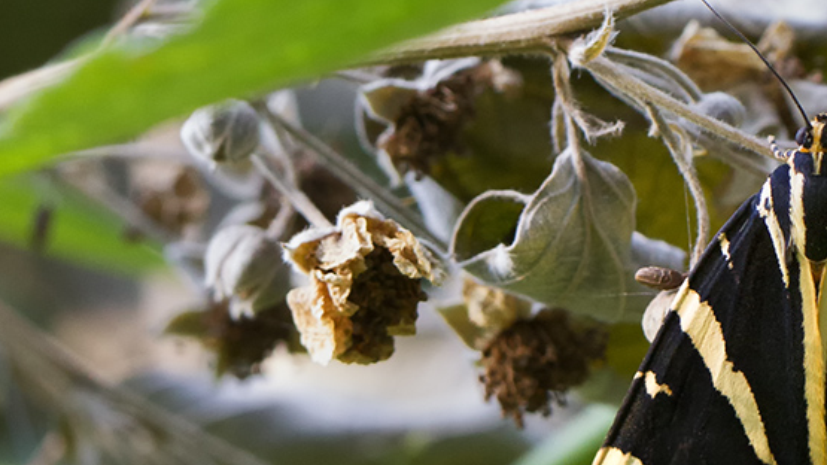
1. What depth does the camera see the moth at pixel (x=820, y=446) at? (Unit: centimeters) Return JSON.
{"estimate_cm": 10.7}
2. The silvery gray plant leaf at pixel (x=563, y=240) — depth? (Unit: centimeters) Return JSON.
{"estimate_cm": 10.2}
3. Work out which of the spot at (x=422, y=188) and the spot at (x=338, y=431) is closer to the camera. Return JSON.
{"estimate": "spot at (x=422, y=188)"}
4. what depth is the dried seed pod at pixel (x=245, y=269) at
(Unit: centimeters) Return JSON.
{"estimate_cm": 11.0}
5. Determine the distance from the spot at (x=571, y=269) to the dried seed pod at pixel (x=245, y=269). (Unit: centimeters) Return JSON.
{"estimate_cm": 2.0}
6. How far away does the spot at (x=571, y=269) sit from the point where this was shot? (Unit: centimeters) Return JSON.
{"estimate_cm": 10.3}
